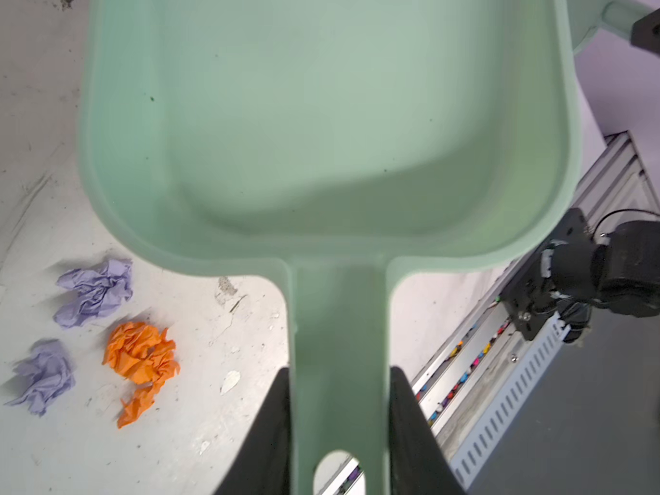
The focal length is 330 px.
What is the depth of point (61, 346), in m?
0.222
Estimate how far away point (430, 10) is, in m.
0.131
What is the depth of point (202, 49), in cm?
12.7
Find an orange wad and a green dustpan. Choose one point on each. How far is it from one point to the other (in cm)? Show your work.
Orange wad: at (143, 358), depth ≈ 22.8 cm
Green dustpan: at (327, 93), depth ≈ 12.9 cm
Offset in the image plane ≈ 19.5 cm
Depth offset = 22.8 - 12.9 = 9.9 cm
Total distance = sqrt(offset in the image plane^2 + depth offset^2) = sqrt(19.5^2 + 9.9^2) = 21.9 cm
